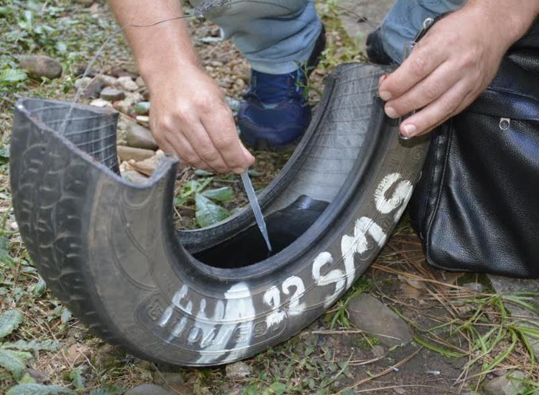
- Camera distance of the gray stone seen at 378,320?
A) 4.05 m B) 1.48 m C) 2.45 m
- B) 1.48 m
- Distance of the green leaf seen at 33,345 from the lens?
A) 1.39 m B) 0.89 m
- A) 1.39 m
